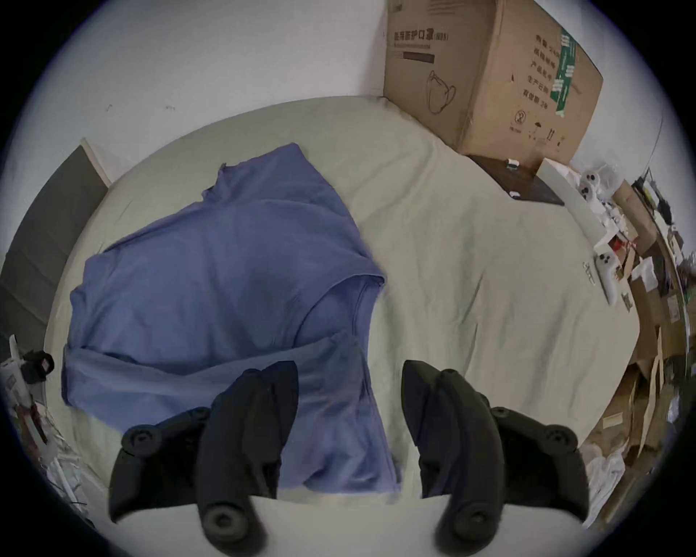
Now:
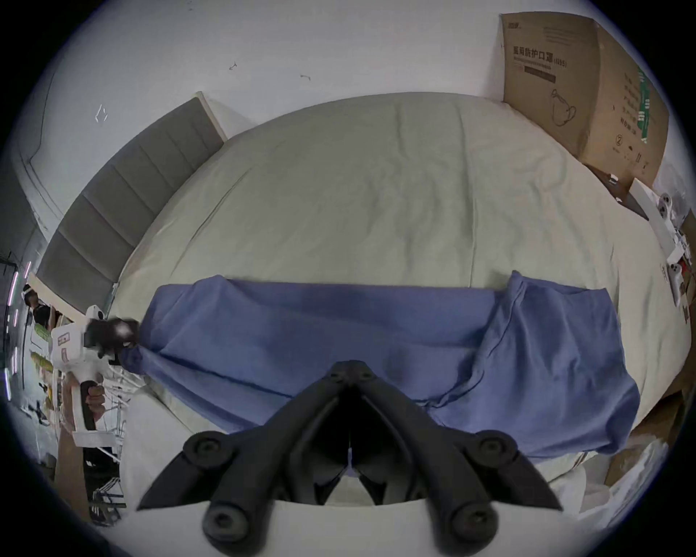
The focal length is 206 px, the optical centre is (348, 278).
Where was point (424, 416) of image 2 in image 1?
on the gripper
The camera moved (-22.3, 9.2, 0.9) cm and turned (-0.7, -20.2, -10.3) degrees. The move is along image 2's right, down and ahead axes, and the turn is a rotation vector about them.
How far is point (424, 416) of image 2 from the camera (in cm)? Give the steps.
In image 1: it moves with the camera, so can't triangulate
Depth ~ 5.8 cm
